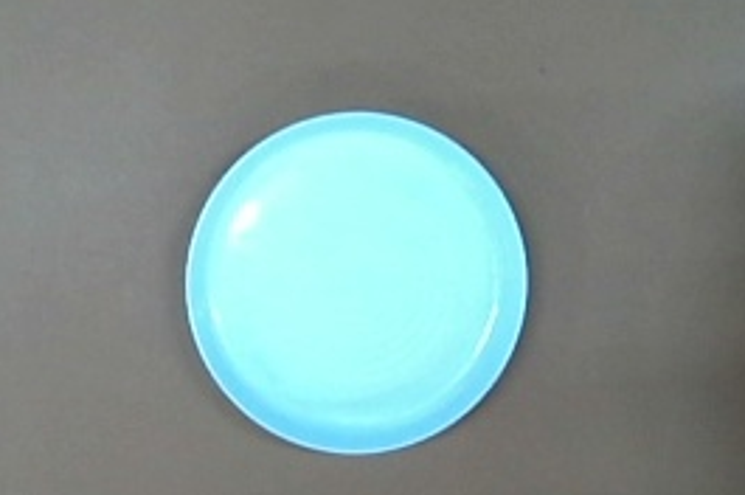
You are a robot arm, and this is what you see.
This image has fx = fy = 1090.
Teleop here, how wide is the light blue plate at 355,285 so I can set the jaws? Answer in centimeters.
18.9 cm.
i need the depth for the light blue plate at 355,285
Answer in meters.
0.608 m.
